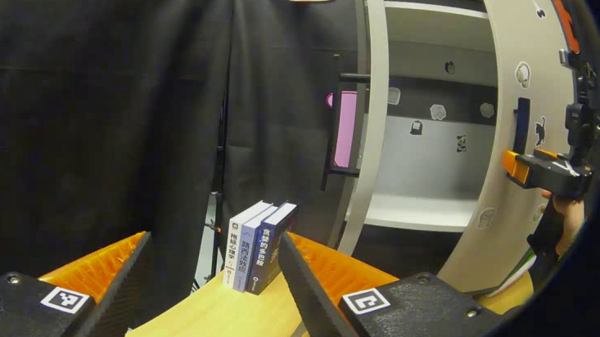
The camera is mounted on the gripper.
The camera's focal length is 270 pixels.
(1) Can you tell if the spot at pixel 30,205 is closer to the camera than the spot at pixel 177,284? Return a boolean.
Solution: true
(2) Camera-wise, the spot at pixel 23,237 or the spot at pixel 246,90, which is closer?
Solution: the spot at pixel 23,237
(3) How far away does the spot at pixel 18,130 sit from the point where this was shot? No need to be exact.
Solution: about 239mm
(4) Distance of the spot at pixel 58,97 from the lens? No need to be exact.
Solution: about 298mm
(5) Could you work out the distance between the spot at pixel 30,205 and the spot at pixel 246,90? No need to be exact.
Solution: about 689mm
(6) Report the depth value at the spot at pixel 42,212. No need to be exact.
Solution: about 315mm
